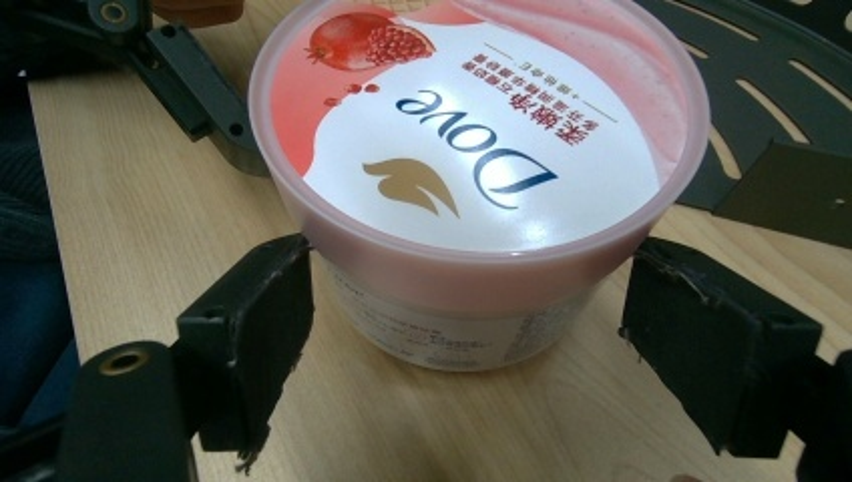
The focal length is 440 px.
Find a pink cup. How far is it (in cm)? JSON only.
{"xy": [483, 149], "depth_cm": 7.2}
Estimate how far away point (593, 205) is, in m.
0.066
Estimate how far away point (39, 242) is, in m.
0.187
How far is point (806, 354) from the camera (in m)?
0.061
